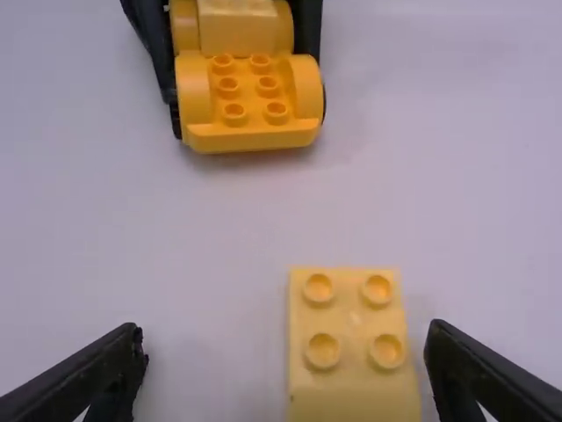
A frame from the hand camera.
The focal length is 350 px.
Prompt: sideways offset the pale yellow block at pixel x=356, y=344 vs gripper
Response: Right: 1.9cm

